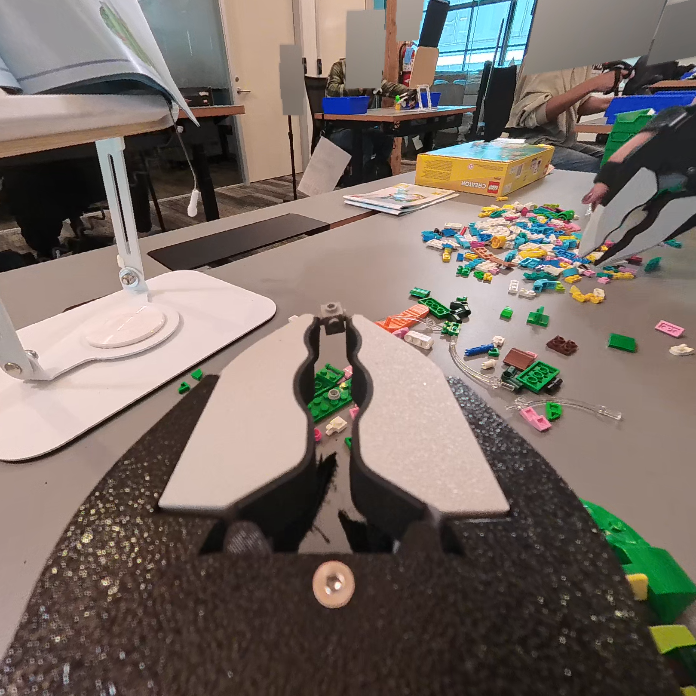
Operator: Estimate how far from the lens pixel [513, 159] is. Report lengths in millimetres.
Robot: 655 mm
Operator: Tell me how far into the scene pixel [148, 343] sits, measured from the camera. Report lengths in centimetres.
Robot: 26.9 cm
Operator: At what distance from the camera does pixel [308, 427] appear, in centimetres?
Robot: 7.9 cm
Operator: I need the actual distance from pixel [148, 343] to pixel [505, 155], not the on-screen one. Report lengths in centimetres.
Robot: 72.9 cm
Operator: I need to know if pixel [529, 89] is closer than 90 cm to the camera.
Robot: no
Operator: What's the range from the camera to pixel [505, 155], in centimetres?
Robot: 69.0 cm
